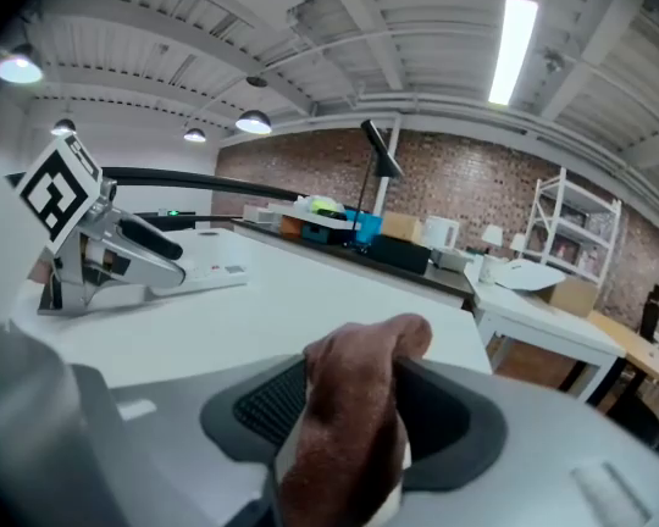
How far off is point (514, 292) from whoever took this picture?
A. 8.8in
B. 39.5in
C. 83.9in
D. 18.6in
D
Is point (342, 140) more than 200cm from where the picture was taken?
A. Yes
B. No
A
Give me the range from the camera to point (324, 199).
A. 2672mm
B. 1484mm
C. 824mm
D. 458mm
C
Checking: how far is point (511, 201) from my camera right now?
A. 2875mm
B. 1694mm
B
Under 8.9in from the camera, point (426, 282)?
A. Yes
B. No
B
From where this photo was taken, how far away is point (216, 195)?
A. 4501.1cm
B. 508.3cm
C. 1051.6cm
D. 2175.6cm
B
